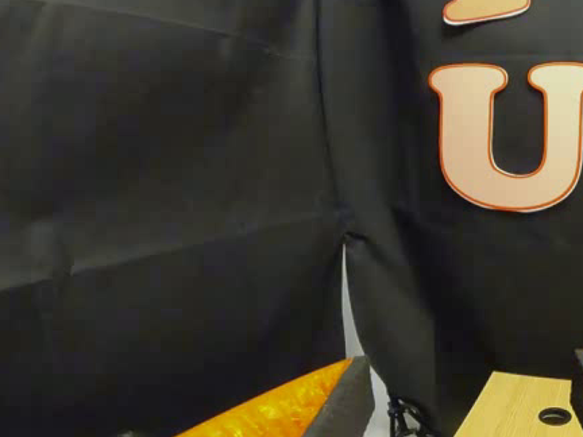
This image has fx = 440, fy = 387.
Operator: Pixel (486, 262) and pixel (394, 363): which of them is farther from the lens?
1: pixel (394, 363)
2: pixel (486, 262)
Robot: 1: pixel (394, 363)
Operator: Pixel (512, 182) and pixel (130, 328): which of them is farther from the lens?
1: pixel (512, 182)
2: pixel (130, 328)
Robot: 1: pixel (512, 182)
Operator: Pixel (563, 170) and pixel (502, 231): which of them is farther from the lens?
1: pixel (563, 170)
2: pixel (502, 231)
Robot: 2: pixel (502, 231)
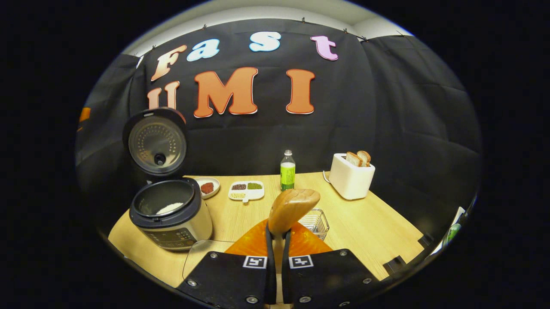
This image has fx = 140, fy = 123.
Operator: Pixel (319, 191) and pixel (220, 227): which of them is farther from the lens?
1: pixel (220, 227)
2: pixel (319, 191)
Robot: 2: pixel (319, 191)
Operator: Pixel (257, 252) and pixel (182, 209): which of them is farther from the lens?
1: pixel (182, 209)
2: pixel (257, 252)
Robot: 1: pixel (182, 209)
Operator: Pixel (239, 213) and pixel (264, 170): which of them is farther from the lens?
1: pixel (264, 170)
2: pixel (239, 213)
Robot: 1: pixel (264, 170)
